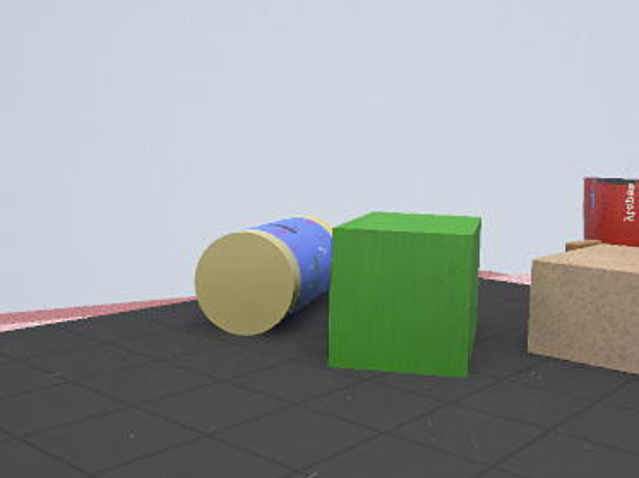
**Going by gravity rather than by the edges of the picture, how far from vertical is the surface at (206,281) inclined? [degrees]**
0

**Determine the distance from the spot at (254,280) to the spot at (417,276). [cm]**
11

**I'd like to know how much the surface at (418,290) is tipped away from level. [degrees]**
90

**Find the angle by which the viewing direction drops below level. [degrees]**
7

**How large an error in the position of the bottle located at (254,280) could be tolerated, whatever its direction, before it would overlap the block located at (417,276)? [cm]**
3

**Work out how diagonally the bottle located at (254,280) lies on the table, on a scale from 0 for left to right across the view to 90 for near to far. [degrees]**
75

